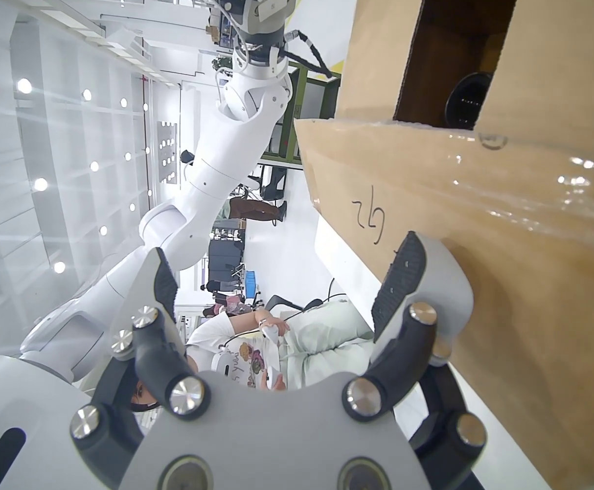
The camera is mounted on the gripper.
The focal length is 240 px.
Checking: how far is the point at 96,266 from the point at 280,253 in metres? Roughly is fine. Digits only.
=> 4.5
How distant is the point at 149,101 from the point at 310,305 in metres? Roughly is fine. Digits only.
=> 7.4
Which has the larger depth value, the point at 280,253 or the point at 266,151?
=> point at 280,253
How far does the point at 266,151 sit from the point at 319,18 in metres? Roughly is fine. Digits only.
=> 1.7
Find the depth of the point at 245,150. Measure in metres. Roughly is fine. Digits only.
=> 0.4
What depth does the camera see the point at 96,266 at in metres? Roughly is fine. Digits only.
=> 4.9
